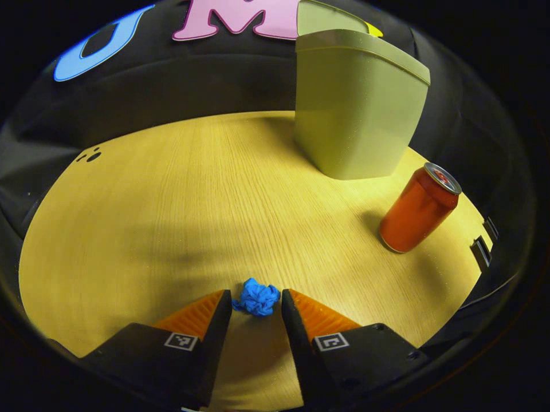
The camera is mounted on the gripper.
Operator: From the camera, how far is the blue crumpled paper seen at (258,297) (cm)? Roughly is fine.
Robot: 13
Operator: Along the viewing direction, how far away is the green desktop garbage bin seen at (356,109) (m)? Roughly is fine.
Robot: 0.19
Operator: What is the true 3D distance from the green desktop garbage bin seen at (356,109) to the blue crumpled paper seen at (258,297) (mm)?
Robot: 258
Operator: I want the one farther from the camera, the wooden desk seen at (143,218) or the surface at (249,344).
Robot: wooden desk seen at (143,218)
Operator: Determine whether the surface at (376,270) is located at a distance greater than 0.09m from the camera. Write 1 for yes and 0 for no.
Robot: 1
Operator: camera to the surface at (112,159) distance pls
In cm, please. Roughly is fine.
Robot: 29
